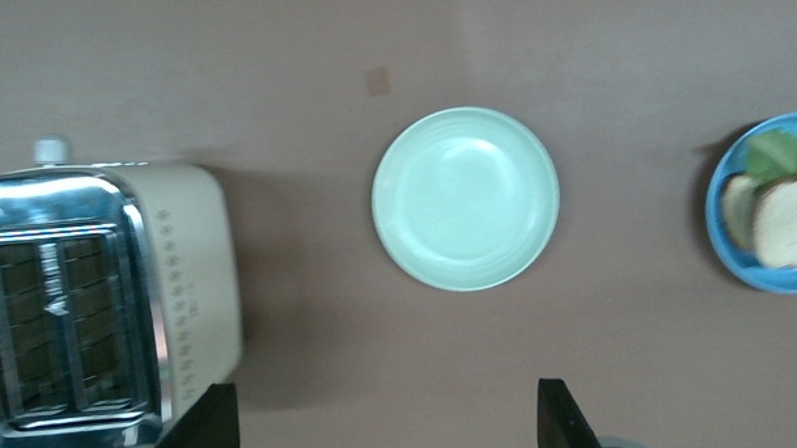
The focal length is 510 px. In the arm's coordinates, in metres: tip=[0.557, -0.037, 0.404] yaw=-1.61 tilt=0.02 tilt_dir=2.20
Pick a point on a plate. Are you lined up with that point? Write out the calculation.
Plate: at (466, 181)
Spot straight below the gripper: (420, 220)
Gap right in the image ≈ 0.052 m
Gap up in the image ≈ 0.042 m
Image right, in the arm's axes = (cos(yaw), sin(yaw)) = (cos(-1.61), sin(-1.61)) = (-0.039, -0.999)
Image up, in the arm's axes = (-sin(yaw), cos(yaw)) = (0.999, -0.039)
Move = gap right × image right + gap up × image up = 0.052 × (-0.039, -0.999) + 0.042 × (0.999, -0.039) = (0.040, -0.054) m
Target = tip + move = (0.557, -0.037) + (0.040, -0.054) = (0.597, -0.091) m
Length of the move = √(0.040² + (-0.054)²) = 0.067 m
Lined up (within 0.02 m)? 0.067 ≥ 0.02, so no
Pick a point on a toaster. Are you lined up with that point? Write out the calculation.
Toaster: at (121, 316)
Spot straight below the gripper: (420, 220)
Gap right in the image ≈ -0.234 m
Gap up in the image ≈ -0.047 m
Image right, in the arm's axes = (cos(yaw), sin(yaw)) = (cos(-1.61), sin(-1.61)) = (-0.039, -0.999)
Image up, in the arm's axes = (-sin(yaw), cos(yaw)) = (0.999, -0.039)
Move = gap right × image right + gap up × image up = -0.234 × (-0.039, -0.999) + (-0.047) × (0.999, -0.039) = (-0.038, 0.236) m
Target = tip + move = (0.557, -0.037) + (-0.038, 0.236) = (0.519, 0.199) m
Length of the move = √((-0.038)² + 0.236²) = 0.239 m
Lined up (within 0.02 m)? 0.239 ≥ 0.02, so no
